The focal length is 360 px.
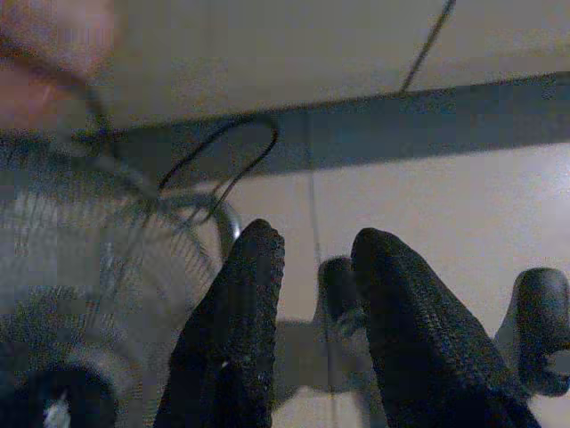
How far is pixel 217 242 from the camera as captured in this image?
1.948 ft

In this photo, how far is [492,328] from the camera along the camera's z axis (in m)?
0.585

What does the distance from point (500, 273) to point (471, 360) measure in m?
0.628

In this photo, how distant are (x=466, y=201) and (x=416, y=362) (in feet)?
2.005

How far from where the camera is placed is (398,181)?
61.1 cm

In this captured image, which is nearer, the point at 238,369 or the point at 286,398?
the point at 238,369

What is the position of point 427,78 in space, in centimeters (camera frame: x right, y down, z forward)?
(20.1, -19.7, 50.4)

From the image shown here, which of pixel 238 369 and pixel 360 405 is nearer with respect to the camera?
pixel 238 369

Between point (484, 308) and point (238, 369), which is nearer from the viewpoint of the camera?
point (238, 369)

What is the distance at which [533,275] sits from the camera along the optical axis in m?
0.567

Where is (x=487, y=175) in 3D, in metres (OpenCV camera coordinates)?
(0.342, -0.072, 0.602)

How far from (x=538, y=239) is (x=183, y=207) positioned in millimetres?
592

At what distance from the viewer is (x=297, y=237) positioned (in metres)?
0.616

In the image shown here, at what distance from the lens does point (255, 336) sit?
0.213 ft

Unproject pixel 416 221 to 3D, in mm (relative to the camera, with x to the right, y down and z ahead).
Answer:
(221, 7, 607)

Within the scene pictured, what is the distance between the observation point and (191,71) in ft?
1.365

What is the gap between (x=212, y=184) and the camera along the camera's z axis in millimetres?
610

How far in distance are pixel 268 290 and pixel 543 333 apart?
1.993 feet

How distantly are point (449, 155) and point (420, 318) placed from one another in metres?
0.612

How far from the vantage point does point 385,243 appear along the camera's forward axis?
0.086m

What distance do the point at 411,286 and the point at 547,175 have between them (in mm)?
673
